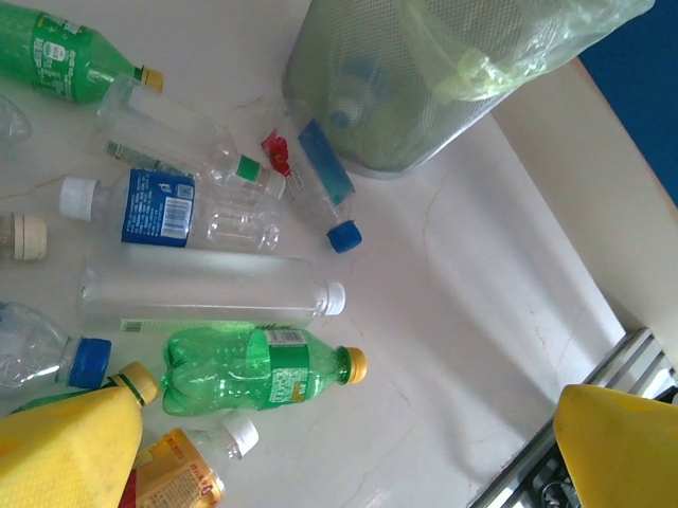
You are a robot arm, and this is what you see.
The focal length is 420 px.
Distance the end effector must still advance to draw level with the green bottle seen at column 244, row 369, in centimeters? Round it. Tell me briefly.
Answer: Looks like 16 cm.
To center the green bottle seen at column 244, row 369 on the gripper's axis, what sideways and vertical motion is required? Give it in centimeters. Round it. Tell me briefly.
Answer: You'd move 7 cm left and 13 cm down.
